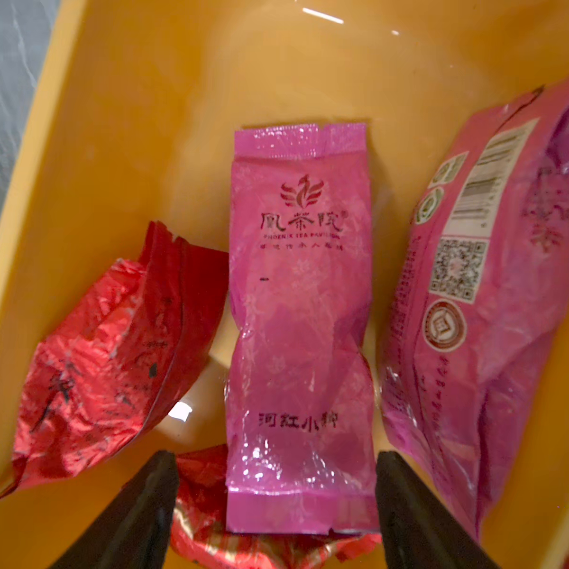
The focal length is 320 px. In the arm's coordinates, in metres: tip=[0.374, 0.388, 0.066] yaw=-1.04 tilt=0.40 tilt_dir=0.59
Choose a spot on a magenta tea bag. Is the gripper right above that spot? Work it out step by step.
Magenta tea bag: pixel (300, 396)
Going straight down, the gripper lands at: (271, 455)
Error right in the picture ≈ 0.009 m
Error up in the picture ≈ 0.018 m
Picture right, in the arm's axes = (cos(yaw), sin(yaw)) = (cos(-1.04), sin(-1.04)) = (0.506, -0.862)
Picture up, in the arm's axes = (-sin(yaw), cos(yaw)) = (0.862, 0.506)
Move = error right * picture right + error up * picture up = 0.009 * (0.506, -0.862) + 0.018 * (0.862, 0.506) = (0.020, 0.001) m
New position = tip + move = (0.374, 0.388) + (0.020, 0.001) = (0.394, 0.389) m
Length of the move = sqrt(0.020^2 + 0.001^2) = 0.02002 m
Lined up (within 0.02 m)? 0.02002 >= 0.02, so no
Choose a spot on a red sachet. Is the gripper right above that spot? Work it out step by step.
Red sachet: pixel (120, 360)
Going straight down, the gripper lands at: (271, 455)
Error right in the picture ≈ -0.045 m
Error up in the picture ≈ 0.030 m
Picture right, in the arm's axes = (cos(yaw), sin(yaw)) = (cos(-1.04), sin(-1.04)) = (0.506, -0.862)
Picture up, in the arm's axes = (-sin(yaw), cos(yaw)) = (0.862, 0.506)
Move = error right * picture right + error up * picture up = -0.045 * (0.506, -0.862) + 0.030 * (0.862, 0.506) = (0.003, 0.054) m
New position = tip + move = (0.374, 0.388) + (0.003, 0.054) = (0.377, 0.442) m
Length of the move = sqrt(0.003^2 + 0.054^2) = 0.054 m
Lined up (within 0.02 m)? 0.054 >= 0.02, so no
